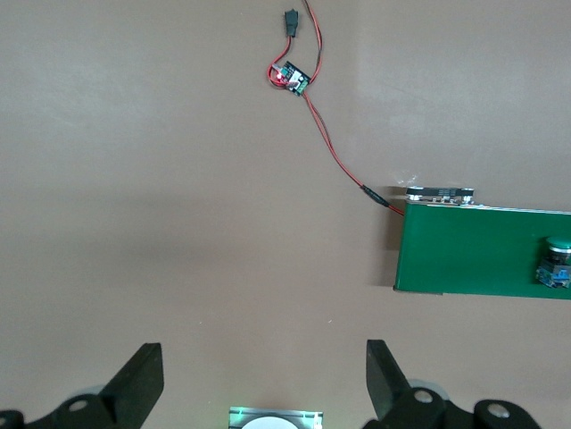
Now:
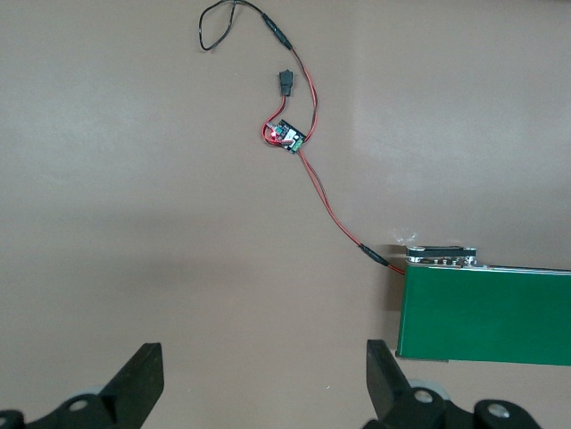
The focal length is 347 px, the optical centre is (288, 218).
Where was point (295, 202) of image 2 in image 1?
[300, 144]
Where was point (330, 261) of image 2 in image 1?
[333, 202]
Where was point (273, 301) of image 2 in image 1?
[278, 240]
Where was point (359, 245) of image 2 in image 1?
[361, 186]
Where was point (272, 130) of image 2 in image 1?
[278, 71]
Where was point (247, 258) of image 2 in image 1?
[254, 199]
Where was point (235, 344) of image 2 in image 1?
[242, 281]
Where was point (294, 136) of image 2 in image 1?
[299, 77]
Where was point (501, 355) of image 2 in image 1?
[493, 288]
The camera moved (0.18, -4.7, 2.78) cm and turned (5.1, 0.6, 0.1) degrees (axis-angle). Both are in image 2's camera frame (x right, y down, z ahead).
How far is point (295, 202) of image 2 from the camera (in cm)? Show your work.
Same point in image 1: (300, 144)
Lens distortion: small
Without the rotation = (300, 144) rotated by (-5.1, -0.6, -0.1) degrees = (296, 176)
Parallax in y = 176 - 202 = -26 px
Pixels from centre = 176 - 218 = -42 px
Depth = (focal length * move down - pixels from centre * move ahead) / parallax = (347 * (-4.7) - (-42) * 2.78) / (-26) = (-1630.9 - (-116.76)) / (-26) = -1514.14 / (-26) = 58.2 cm
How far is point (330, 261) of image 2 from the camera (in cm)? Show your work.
Same point in image 1: (333, 202)
Lens distortion: small
Without the rotation = (333, 202) rotated by (-5.1, -0.6, -0.1) degrees = (329, 233)
Parallax in y = 233 - 261 = -28 px
Pixels from centre = 233 - 218 = 15 px
Depth = (focal length * move down - pixels from centre * move ahead) / parallax = (347 * (-4.7) - 15 * 2.78) / (-28) = (-1630.9 - 41.7) / (-28) = -1672.6 / (-28) = 59.7 cm
